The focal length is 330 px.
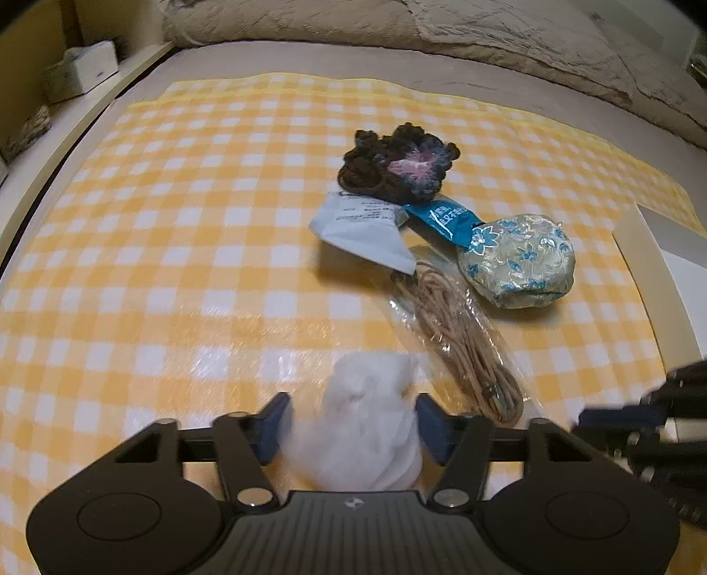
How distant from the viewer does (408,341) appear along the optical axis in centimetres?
19.6

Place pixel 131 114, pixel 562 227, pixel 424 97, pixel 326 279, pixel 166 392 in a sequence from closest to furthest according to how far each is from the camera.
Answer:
1. pixel 166 392
2. pixel 326 279
3. pixel 562 227
4. pixel 131 114
5. pixel 424 97

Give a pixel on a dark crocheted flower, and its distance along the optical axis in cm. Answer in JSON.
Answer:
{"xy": [398, 164], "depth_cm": 24.0}

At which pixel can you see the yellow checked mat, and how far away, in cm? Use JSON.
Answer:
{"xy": [175, 264], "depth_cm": 20.4}

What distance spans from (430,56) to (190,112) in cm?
50.3

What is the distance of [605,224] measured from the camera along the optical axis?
301mm

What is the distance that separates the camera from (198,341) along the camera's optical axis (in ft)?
0.57

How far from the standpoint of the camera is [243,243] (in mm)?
222

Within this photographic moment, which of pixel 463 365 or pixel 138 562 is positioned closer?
pixel 138 562

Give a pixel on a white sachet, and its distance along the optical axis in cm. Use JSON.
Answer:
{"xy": [363, 229], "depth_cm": 19.9}

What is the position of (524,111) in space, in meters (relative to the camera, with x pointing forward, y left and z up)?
(0.431, -0.271, 0.291)

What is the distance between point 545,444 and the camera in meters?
0.07

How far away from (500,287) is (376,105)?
0.29 metres

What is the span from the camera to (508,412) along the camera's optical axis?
172 mm

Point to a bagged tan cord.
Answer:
(461, 335)

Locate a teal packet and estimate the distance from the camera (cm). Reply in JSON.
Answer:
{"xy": [445, 219], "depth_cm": 24.3}

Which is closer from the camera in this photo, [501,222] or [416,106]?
[501,222]

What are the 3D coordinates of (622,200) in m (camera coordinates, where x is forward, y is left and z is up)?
(0.337, -0.367, 0.132)

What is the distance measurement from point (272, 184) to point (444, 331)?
179 millimetres

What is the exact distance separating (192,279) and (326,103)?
281 millimetres

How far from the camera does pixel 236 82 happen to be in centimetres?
37.8

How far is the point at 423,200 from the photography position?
0.25 m

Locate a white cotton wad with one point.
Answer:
[361, 420]
